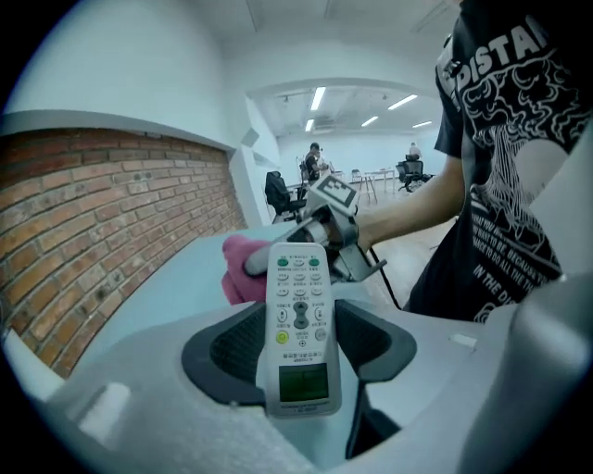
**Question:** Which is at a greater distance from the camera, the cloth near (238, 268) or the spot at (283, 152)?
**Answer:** The spot at (283, 152)

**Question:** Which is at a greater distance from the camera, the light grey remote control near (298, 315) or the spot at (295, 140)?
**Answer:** The spot at (295, 140)

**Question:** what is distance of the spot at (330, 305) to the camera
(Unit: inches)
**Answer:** 3.4 in

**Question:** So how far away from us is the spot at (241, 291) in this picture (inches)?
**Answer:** 5.4 in

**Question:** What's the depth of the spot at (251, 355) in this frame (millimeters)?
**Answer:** 65 mm

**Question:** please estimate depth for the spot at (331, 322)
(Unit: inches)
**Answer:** 3.2 in

